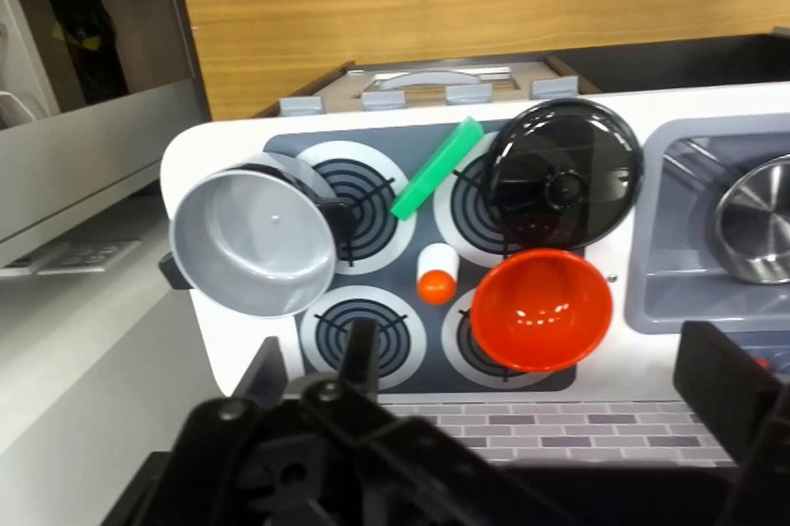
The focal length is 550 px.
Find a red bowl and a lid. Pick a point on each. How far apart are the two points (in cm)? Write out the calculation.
Red bowl: pixel (540, 311), depth ~ 46.3 cm
Lid: pixel (540, 166), depth ~ 42.2 cm
Offset across the image ~ 11.4 cm
Depth offset = 46.3 - 42.2 = 4.1 cm
Distance = sqrt(offset across the image**2 + depth offset**2) = sqrt(11.4**2 + 4.1**2) = 12.1 cm
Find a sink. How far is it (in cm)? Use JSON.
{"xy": [744, 307], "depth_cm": 50.0}
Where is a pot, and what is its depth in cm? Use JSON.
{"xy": [254, 244], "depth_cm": 48.5}
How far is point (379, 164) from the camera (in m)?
0.442
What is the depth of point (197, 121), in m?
1.148
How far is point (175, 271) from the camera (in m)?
0.451
